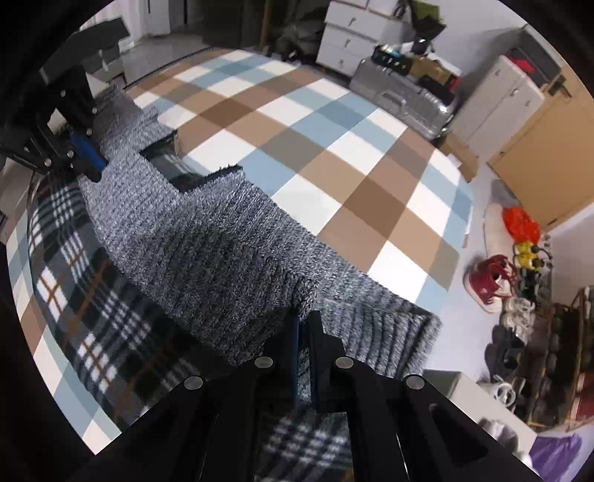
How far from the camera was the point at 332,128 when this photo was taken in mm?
266

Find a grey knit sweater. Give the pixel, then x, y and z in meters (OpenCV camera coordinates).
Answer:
(193, 237), at (-0.075, -0.013, 0.145)

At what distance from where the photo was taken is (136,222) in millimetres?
137

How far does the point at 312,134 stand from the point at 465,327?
80.9 cm

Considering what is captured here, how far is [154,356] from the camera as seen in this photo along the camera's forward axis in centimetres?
12.9

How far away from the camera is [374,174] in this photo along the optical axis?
9.87 inches

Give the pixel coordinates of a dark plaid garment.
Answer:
[93, 297]

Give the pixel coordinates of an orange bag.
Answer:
[520, 223]

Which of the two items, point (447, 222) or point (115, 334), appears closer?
point (115, 334)

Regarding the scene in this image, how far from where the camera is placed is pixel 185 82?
0.264 m

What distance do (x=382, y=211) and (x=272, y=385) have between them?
0.692 ft

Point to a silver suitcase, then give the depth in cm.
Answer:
(401, 100), 72.6 cm

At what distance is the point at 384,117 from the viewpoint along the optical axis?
1.000ft

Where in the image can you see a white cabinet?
[498,100]

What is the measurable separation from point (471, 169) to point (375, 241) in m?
0.907

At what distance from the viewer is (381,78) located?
27.74 inches

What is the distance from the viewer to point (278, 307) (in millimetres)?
137

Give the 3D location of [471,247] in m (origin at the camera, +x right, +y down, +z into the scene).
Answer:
(0.720, -0.042, 0.797)

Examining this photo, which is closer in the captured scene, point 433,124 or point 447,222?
point 447,222

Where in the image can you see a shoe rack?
[557,352]

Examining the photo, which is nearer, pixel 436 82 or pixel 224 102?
pixel 224 102

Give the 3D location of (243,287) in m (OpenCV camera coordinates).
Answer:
(-0.038, 0.019, 0.140)

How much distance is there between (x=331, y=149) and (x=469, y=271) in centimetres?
82.2
